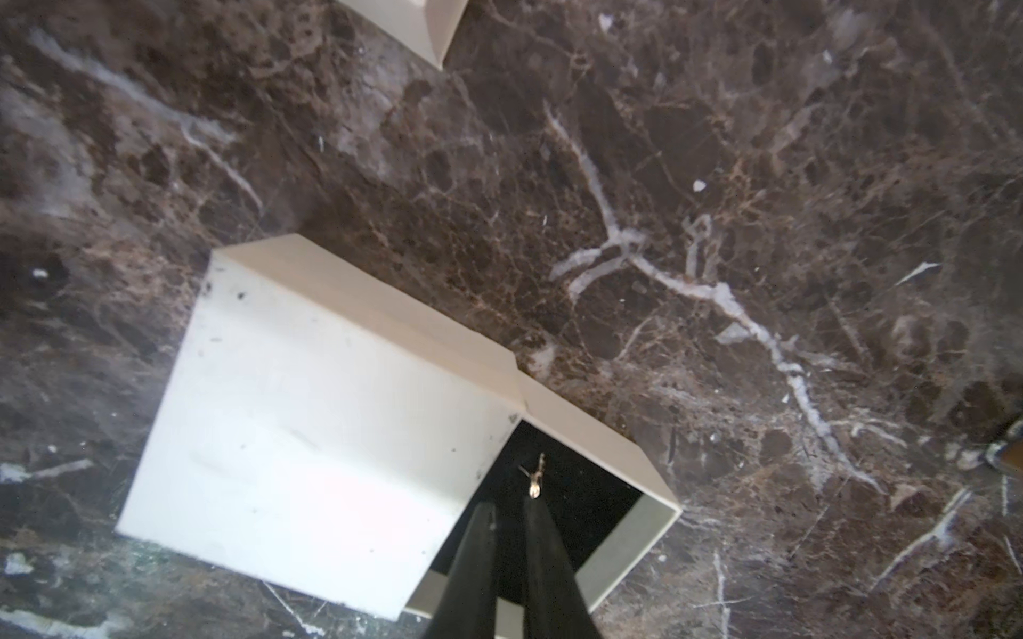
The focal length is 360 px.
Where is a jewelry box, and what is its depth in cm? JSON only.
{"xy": [308, 397], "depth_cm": 8.7}
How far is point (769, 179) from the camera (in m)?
0.123
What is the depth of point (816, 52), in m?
0.113
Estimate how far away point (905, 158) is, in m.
0.127
